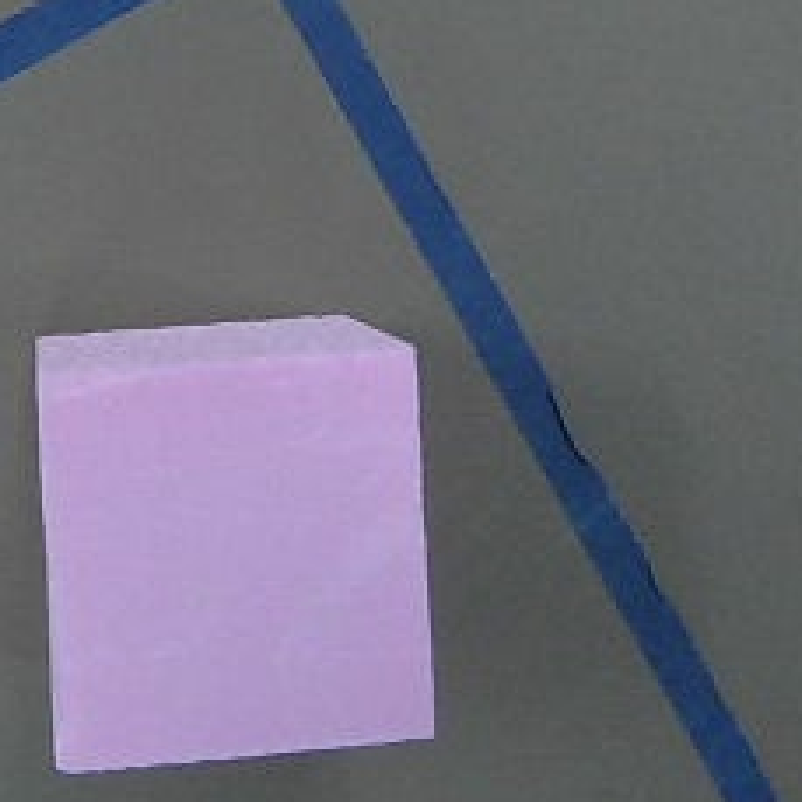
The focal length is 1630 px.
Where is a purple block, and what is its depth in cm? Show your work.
Location: (229, 467)
Opposite edges: (47, 552), (422, 532)
Size in pixels = √((422 − 47)² + (552 − 532)²) = 376 px
Actual size ≈ 5.5 cm
Distance = focal length × actual size / size in pixels = 1630 × 5.5 / 376 = 23.8 cm
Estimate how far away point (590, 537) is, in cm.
32.2
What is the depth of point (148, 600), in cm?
23.7
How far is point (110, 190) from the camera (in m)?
0.313
